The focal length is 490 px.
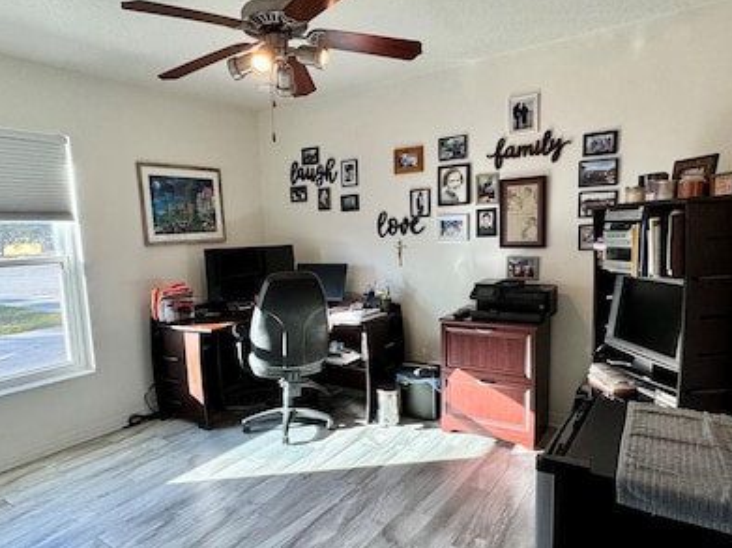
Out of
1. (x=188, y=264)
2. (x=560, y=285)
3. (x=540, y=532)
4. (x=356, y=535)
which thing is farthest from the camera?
(x=188, y=264)

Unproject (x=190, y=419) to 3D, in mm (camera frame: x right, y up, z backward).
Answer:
(-1265, -1052, -3383)

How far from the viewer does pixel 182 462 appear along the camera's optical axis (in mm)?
2783

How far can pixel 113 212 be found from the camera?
3.27 metres

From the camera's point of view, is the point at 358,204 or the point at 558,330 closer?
the point at 558,330

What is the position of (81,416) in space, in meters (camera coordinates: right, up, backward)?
(-1.88, -0.94, -3.08)

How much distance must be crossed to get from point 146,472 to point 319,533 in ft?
3.90

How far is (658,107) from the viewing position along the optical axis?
110 inches

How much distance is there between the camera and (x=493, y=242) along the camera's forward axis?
10.9 ft

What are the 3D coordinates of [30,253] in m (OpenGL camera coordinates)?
(-2.07, 0.12, -2.91)

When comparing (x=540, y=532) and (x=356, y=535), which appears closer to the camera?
(x=540, y=532)

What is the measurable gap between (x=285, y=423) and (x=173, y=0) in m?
2.39

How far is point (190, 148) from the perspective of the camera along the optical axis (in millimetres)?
3755

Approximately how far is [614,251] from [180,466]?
2.62m

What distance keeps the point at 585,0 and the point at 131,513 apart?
10.8 feet

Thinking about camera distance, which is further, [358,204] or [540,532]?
[358,204]

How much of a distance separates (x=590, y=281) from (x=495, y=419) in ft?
3.35

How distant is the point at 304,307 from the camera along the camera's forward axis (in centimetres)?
300

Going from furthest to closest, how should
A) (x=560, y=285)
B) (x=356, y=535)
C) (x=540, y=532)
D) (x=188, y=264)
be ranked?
(x=188, y=264) > (x=560, y=285) > (x=356, y=535) > (x=540, y=532)

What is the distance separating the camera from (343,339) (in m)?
3.55

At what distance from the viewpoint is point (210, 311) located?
11.7ft

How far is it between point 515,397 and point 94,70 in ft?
10.8

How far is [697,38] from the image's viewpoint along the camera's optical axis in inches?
104
